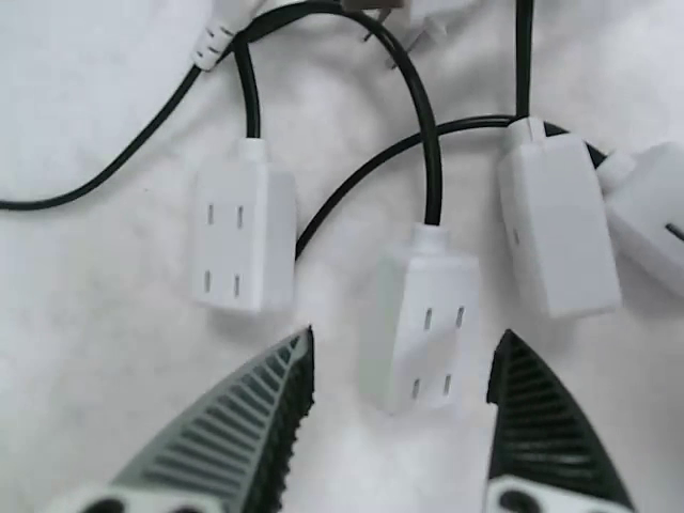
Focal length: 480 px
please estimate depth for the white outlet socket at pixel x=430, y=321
Approximately 12.2 centimeters

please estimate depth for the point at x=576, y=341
Approximately 14.3 centimeters

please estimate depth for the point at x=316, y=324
Approximately 15.3 centimeters

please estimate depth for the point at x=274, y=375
Approximately 11.1 centimeters

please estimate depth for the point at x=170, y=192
Approximately 15.5 centimeters

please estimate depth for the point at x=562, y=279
Approximately 11.9 centimeters

